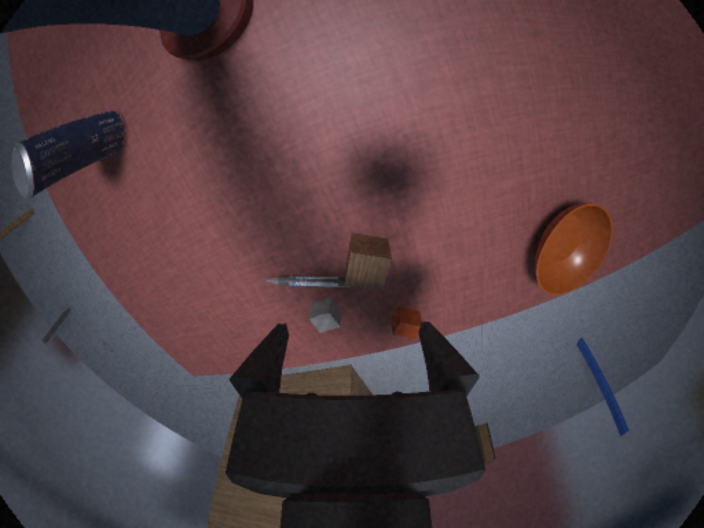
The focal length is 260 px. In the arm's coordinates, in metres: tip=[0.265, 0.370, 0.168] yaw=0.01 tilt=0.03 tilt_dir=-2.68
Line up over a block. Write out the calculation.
Block: at (367, 261)
Spot straight below the gripper: (356, 222)
Error right in the picture ≈ 0.010 m
Error up in the picture ≈ -0.021 m
Picture right, in the arm's axes = (cos(yaw), sin(yaw)) = (cos(0.01), sin(0.01)) = (1.000, 0.010)
Picture up, in the arm's axes = (-sin(yaw), cos(yaw)) = (-0.010, 1.000)
Move = error right × picture right + error up × picture up = 0.010 × (1.000, 0.010) + (-0.021) × (-0.010, 1.000) = (0.010, -0.021) m
Target = tip + move = (0.265, 0.370) + (0.010, -0.021) = (0.275, 0.349) m
Length of the move = √(0.010² + (-0.021)²) = 0.023 m
Lined up before the move (within 0.02 m)? 0.023 ≥ 0.02, so no
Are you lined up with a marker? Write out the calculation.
Marker: at (308, 281)
Spot straight below the gripper: (356, 222)
Error right in the picture ≈ -0.054 m
Error up in the picture ≈ -0.065 m
Picture right, in the arm's axes = (cos(yaw), sin(yaw)) = (cos(0.01), sin(0.01)) = (1.000, 0.010)
Picture up, in the arm's axes = (-sin(yaw), cos(yaw)) = (-0.010, 1.000)
Move = error right × picture right + error up × picture up = -0.054 × (1.000, 0.010) + (-0.065) × (-0.010, 1.000) = (-0.053, -0.066) m
Target = tip + move = (0.265, 0.370) + (-0.053, -0.066) = (0.212, 0.304) m
Length of the move = √((-0.053)² + (-0.066)²) = 0.085 m
Lined up (within 0.02 m)? 0.085 ≥ 0.02, so no
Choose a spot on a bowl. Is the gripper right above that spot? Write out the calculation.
Bowl: at (572, 248)
Spot straight below the gripper: (356, 222)
Error right in the picture ≈ 0.282 m
Error up in the picture ≈ -0.021 m
Picture right, in the arm's axes = (cos(yaw), sin(yaw)) = (cos(0.01), sin(0.01)) = (1.000, 0.010)
Picture up, in the arm's axes = (-sin(yaw), cos(yaw)) = (-0.010, 1.000)
Move = error right × picture right + error up × picture up = 0.282 × (1.000, 0.010) + (-0.021) × (-0.010, 1.000) = (0.282, -0.018) m
Target = tip + move = (0.265, 0.370) + (0.282, -0.018) = (0.547, 0.352) m
Length of the move = √(0.282² + (-0.018)²) = 0.283 m
Lined up (within 0.02 m)? 0.283 ≥ 0.02, so no
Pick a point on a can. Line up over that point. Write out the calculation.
Can: at (91, 149)
Spot straight below the gripper: (356, 222)
Error right in the picture ≈ -0.256 m
Error up in the picture ≈ 0.125 m
Picture right, in the arm's axes = (cos(yaw), sin(yaw)) = (cos(0.01), sin(0.01)) = (1.000, 0.010)
Picture up, in the arm's axes = (-sin(yaw), cos(yaw)) = (-0.010, 1.000)
Move = error right × picture right + error up × picture up = -0.256 × (1.000, 0.010) + 0.125 × (-0.010, 1.000) = (-0.257, 0.122) m
Target = tip + move = (0.265, 0.370) + (-0.257, 0.122) = (0.008, 0.492) m
Length of the move = √((-0.257)² + 0.122²) = 0.284 m
Lined up before the move (within 0.02 m)? 0.284 ≥ 0.02, so no
